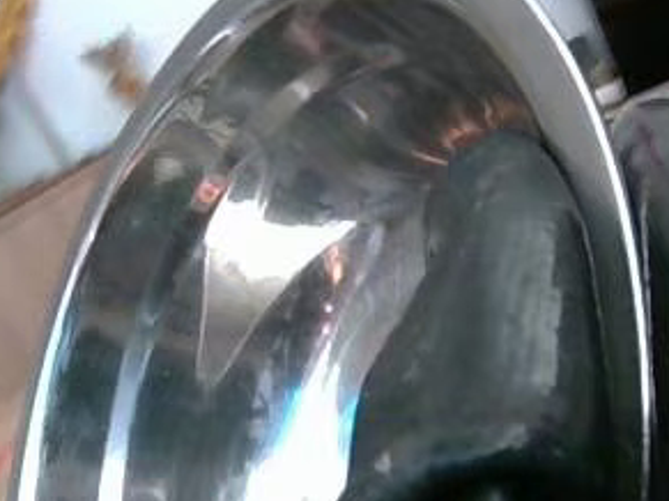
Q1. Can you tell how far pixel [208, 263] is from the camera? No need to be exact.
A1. 0.19 metres

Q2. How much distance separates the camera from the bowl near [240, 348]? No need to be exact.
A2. 0.19 metres

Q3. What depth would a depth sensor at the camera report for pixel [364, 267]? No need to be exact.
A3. 0.17 metres

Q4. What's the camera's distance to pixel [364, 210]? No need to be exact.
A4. 0.16 metres

